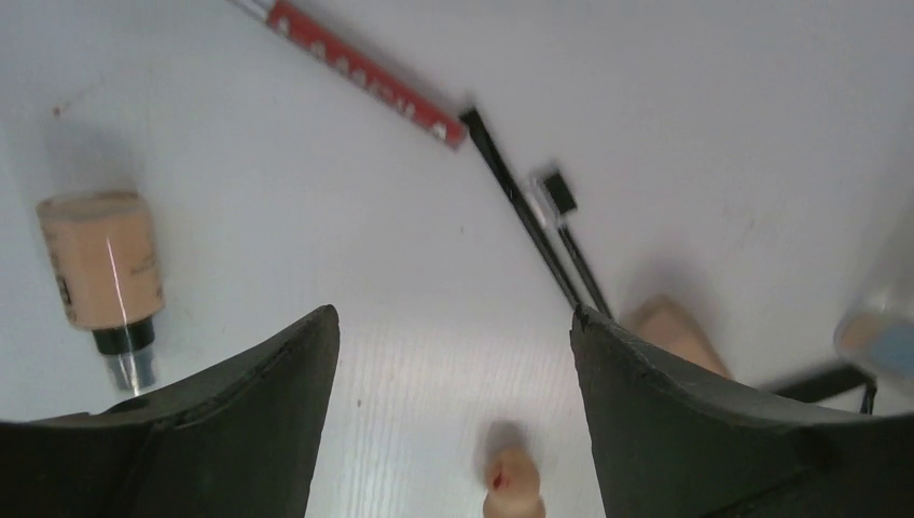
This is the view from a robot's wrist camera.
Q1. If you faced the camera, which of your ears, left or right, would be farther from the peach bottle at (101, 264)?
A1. Left

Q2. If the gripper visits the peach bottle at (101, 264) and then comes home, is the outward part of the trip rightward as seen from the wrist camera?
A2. No

